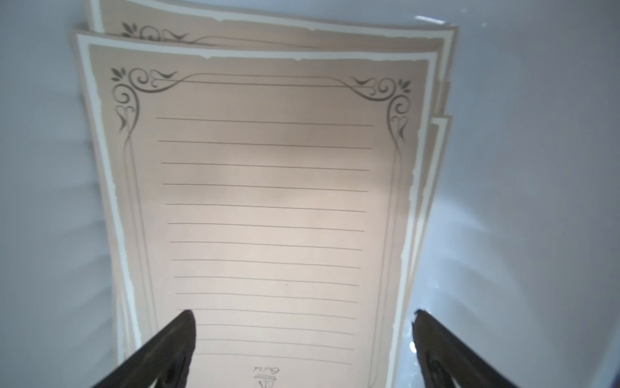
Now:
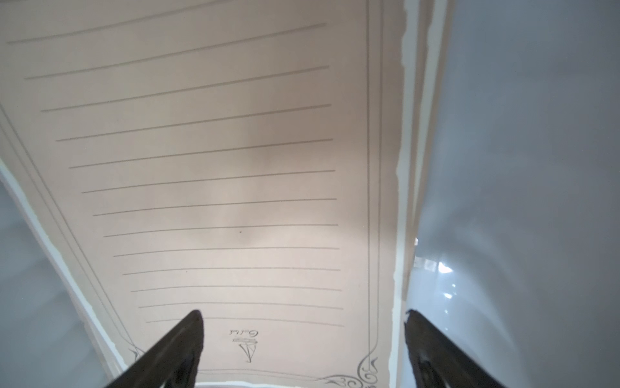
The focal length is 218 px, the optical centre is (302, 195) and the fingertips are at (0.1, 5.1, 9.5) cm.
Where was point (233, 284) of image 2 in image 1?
[269, 325]
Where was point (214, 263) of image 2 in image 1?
[259, 306]
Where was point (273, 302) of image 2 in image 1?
[298, 342]
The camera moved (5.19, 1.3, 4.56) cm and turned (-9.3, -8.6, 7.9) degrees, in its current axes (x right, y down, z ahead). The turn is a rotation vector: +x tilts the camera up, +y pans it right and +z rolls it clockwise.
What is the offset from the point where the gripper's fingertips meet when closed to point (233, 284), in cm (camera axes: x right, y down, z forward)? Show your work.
Same point in image 1: (269, 325)
Lens distortion: small
Without the rotation = (269, 325) rotated by (9.3, 8.6, -7.9) degrees = (318, 281)
Shift in x = 318 - 233 = 85 px
Pixels from centre = 318 - 302 = 16 px
Depth = (focal length × move right - pixels from centre × move ahead) / shift = (218 × 5.19 - 16 × 4.56) / 85 = (1131.42 - 72.96) / 85 = 1058.46 / 85 = 12.5 cm
Right of the camera ≈ -3.9 cm
Down from the camera ≈ 4.8 cm
Offset = (right, down, depth) - fingertips = (-3.9, 4.8, 12.5) - (0.1, 5.1, 9.5) = (-4.0, -0.3, 3.0) cm
If I closed now, would that point be between the fingertips? no
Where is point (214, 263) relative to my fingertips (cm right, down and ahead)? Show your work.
Same point in image 1: (259, 306)
Lens distortion: small
Without the rotation = (259, 306) rotated by (9.3, 8.6, -7.9) degrees = (306, 266)
Shift in x = 306 - 214 = 92 px
Pixels from centre = 306 - 302 = 4 px
Depth = (focal length × move right - pixels from centre × move ahead) / shift = (218 × 5.19 - 4 × 4.56) / 92 = (1131.42 - 18.24) / 92 = 1113.18 / 92 = 12.1 cm
Right of the camera ≈ -4.9 cm
Down from the camera ≈ 3.5 cm
Offset = (right, down, depth) - fingertips = (-4.9, 3.5, 12.1) - (0.1, 5.1, 9.5) = (-5.0, -1.6, 2.6) cm
If I closed now, would that point be between the fingertips? no
